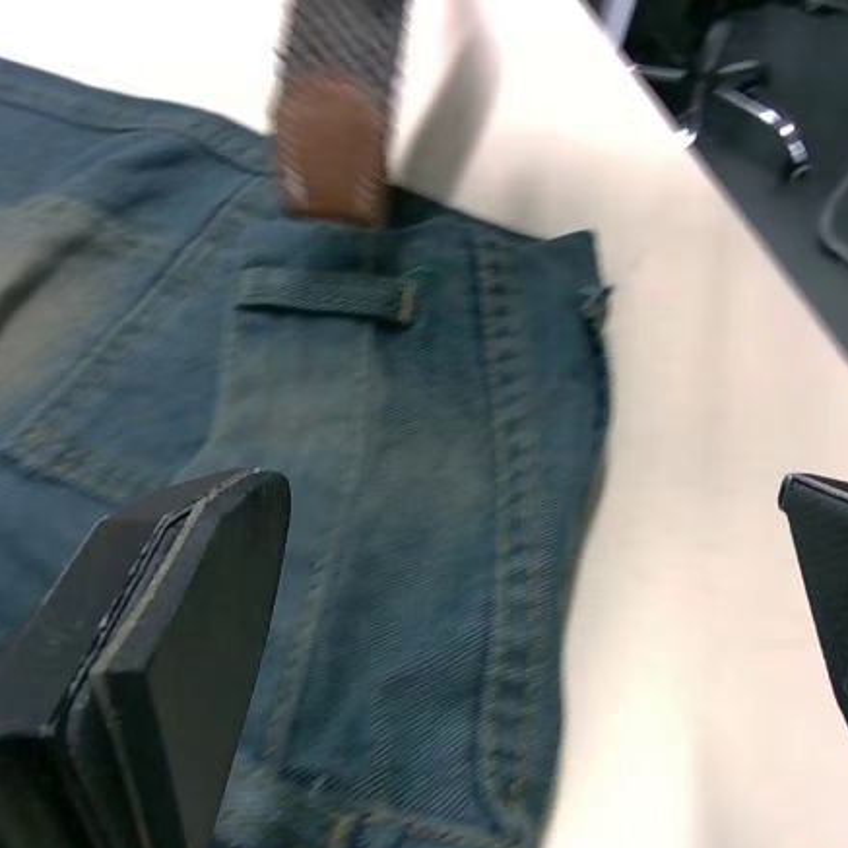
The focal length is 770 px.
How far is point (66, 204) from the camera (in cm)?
27.7
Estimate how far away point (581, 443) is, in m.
0.248
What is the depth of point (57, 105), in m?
0.312
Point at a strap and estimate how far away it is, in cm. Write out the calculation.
Pixel: (342, 43)
Edge pixels: (277, 102), (391, 113)
Apparent span = sqrt((391 - 277)**2 + (113 - 102)**2) = 115 px
True span ~ 3.3 cm
Distance from the camera = focal length * true span / apparent span = 770 * 3.3 / 115 = 22.1 cm
